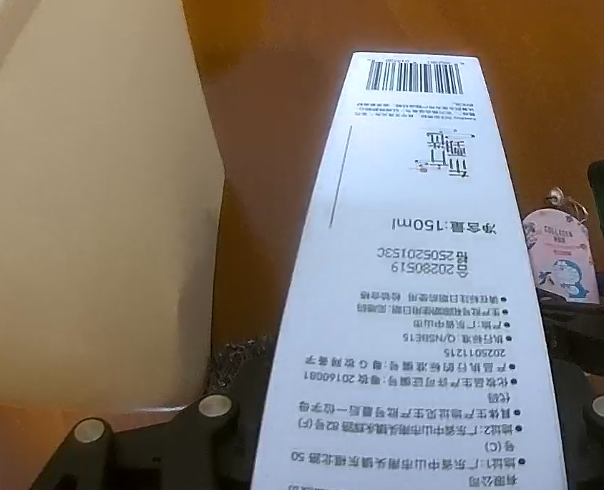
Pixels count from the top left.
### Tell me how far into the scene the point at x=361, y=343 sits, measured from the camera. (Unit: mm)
84 mm.

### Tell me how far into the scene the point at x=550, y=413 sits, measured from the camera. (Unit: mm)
67 mm.

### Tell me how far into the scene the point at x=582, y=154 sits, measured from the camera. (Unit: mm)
339 mm.

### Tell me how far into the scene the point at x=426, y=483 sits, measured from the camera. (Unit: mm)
63 mm.

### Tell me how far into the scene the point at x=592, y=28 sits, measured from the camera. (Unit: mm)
404 mm.

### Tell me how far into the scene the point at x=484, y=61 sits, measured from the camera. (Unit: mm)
381 mm.

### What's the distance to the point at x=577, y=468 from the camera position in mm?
60 mm.

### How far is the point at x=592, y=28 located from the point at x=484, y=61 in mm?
189 mm.

